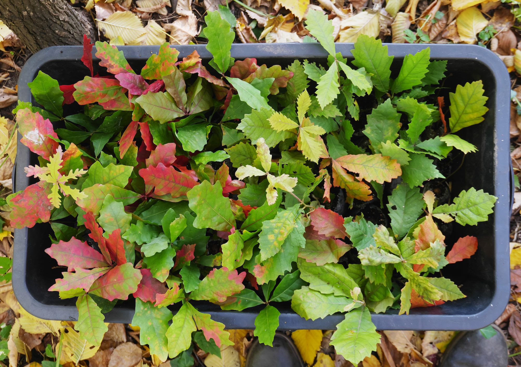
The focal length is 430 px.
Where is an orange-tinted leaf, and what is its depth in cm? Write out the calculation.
Pixel: (371, 167)
Edge pixels: (334, 159), (401, 172)
Span in pixels = √((401 - 334)² + (172 - 159)²) = 68 px
True span ≈ 9.0 cm
Depth = focal length · true span / span in pixels = 430 · 9.0 / 68 = 56.9 cm
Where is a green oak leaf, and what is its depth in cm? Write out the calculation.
Pixel: (152, 327)
Edge pixels: (138, 298), (163, 359)
Span in pixels = √((163 - 138)² + (359 - 298)²) = 66 px
True span ≈ 8.4 cm
Depth = focal length · true span / span in pixels = 430 · 8.4 / 66 = 54.7 cm
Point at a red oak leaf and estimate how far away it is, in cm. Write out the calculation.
Pixel: (76, 254)
Edge pixels: (45, 249), (108, 264)
Span in pixels = √((108 - 45)² + (264 - 249)²) = 65 px
True span ≈ 8.1 cm
Depth = focal length · true span / span in pixels = 430 · 8.1 / 65 = 53.6 cm
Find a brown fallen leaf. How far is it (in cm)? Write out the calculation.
Pixel: (182, 29)
Edge pixels: (169, 37), (197, 22)
Span in pixels = √((197 - 169)² + (37 - 22)²) = 32 px
True span ≈ 6.1 cm
Depth = focal length · true span / span in pixels = 430 · 6.1 / 32 = 82.0 cm
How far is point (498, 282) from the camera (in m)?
0.581
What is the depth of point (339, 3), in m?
0.835
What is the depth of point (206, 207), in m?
0.519
